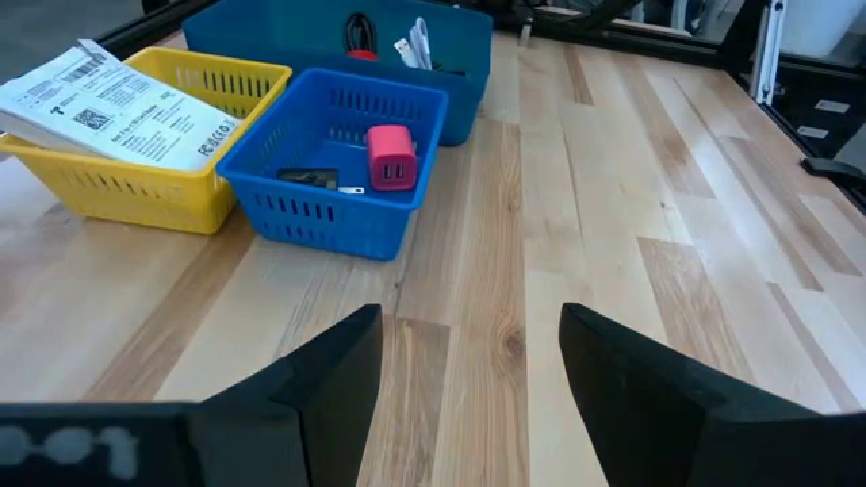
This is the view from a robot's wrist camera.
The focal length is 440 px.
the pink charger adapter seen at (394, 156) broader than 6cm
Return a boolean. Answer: false
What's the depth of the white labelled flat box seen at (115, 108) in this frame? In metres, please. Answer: roughly 0.256m
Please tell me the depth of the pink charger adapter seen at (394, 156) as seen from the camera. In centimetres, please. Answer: roughly 30.6cm
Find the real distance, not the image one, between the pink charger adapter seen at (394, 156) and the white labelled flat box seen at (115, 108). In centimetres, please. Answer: roughly 16.9cm
